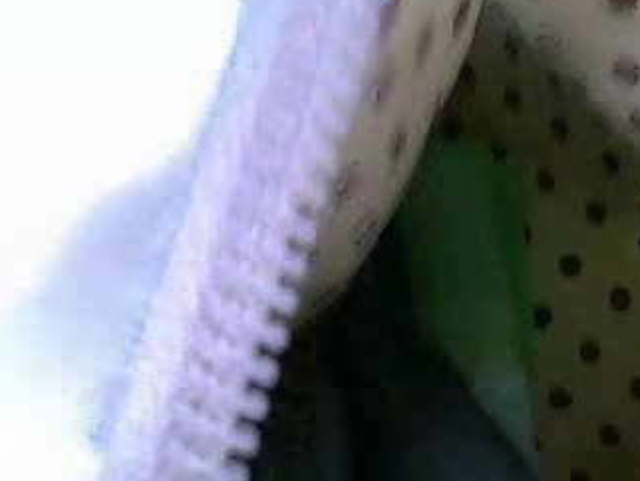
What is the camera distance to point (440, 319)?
0.295 feet

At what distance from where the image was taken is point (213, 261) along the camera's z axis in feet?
0.177

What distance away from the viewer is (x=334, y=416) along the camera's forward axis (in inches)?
2.61

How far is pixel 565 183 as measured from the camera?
0.321 ft

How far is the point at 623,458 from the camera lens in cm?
9.7

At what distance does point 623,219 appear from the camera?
9.6 cm

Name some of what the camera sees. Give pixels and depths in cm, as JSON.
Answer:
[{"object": "green marker", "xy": [466, 263], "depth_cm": 9.1}]

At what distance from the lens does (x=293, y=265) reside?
0.183ft
